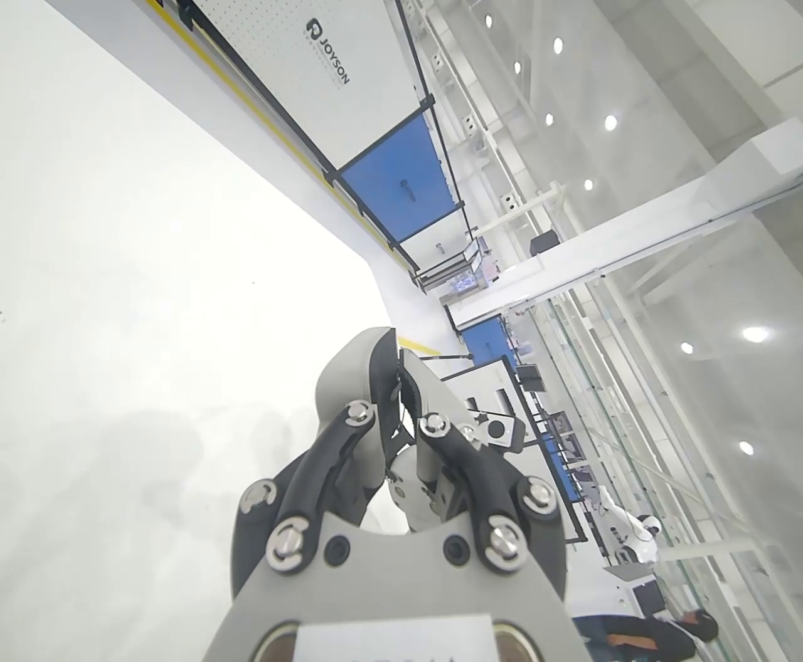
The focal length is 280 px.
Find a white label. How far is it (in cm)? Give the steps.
Position in the image: (455, 637)
Edges: (297, 638), (494, 638)
Span in the image = 494 - 297 = 197 px
Physical span: about 3.3 cm
Depth = focal length * physical span / span in the image = 280 * 3.3 / 197 = 4.7 cm
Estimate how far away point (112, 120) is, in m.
0.23
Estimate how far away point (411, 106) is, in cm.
177.3
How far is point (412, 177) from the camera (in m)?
2.28
